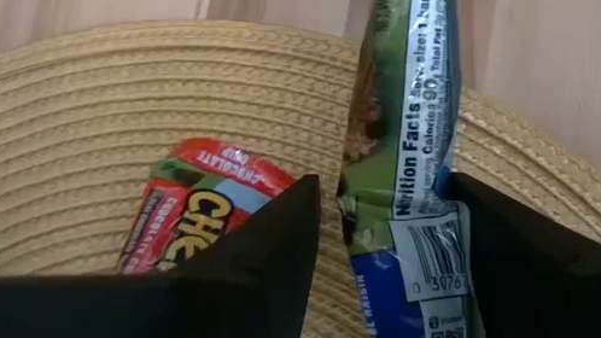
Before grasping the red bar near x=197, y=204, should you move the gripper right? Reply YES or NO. NO
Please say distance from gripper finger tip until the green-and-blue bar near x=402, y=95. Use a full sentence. The straight-line distance between the gripper tips and the green-and-blue bar near x=402, y=95 is 3.2 cm.
